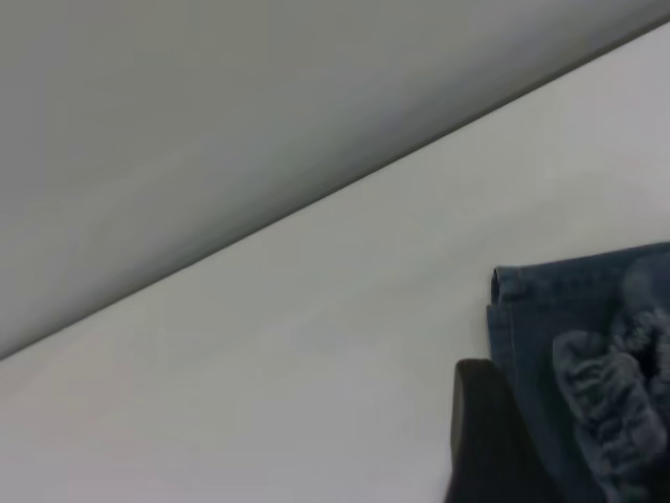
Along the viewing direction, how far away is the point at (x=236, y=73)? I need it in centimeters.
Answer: The depth is 52.4 centimeters.
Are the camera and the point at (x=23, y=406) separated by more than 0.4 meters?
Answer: yes
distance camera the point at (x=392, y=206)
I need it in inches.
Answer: Maybe 22.5 inches.
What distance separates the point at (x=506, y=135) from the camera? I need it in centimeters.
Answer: It's 57.2 centimeters away.
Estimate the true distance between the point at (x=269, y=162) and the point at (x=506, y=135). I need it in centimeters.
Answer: It comes to 22.2 centimeters.
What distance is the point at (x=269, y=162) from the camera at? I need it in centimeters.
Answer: 62.0 centimeters, roughly.
